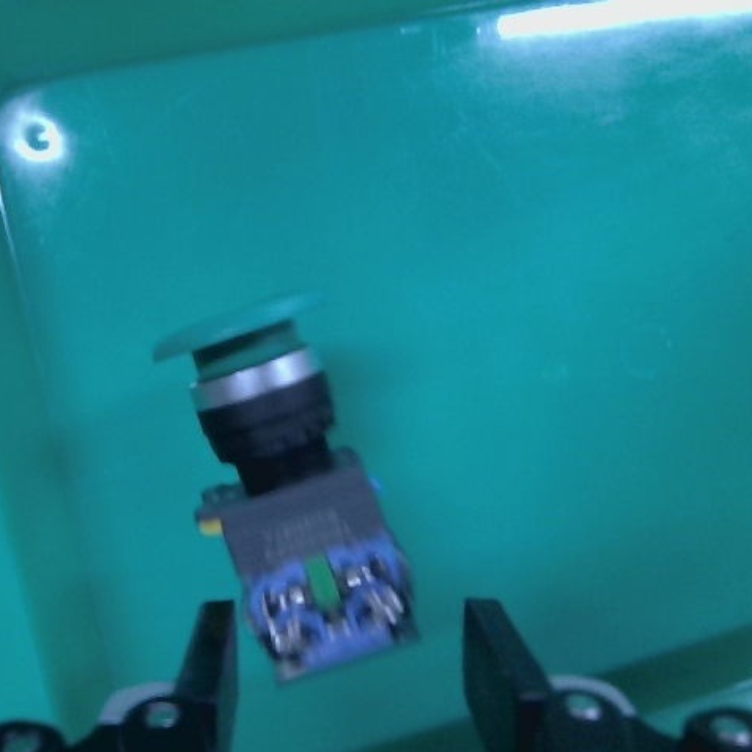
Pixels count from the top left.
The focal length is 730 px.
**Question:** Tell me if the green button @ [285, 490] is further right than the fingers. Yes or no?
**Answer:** no

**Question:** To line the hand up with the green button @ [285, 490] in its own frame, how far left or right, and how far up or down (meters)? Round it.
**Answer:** left 0.01, up 0.03

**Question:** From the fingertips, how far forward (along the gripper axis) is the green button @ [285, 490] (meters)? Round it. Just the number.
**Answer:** 0.01

